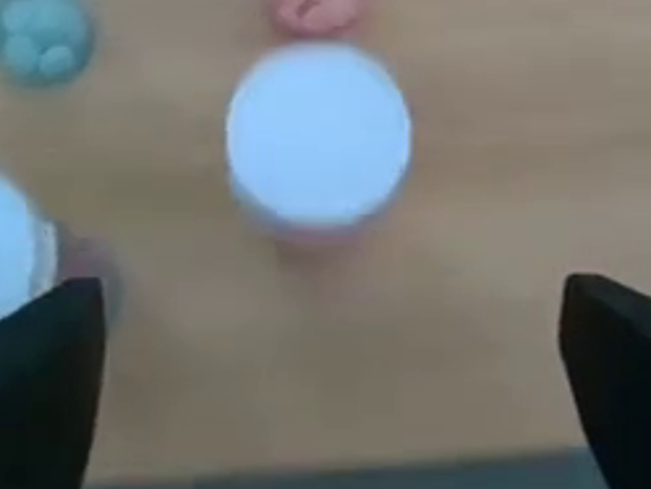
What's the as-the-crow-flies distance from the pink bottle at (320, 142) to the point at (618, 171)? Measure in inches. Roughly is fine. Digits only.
3
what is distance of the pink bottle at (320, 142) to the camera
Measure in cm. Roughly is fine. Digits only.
13
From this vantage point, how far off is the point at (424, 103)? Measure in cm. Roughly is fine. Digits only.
19
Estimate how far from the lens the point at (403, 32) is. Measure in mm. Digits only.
188
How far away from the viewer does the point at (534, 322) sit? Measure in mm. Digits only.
182
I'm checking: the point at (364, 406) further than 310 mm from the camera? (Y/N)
N
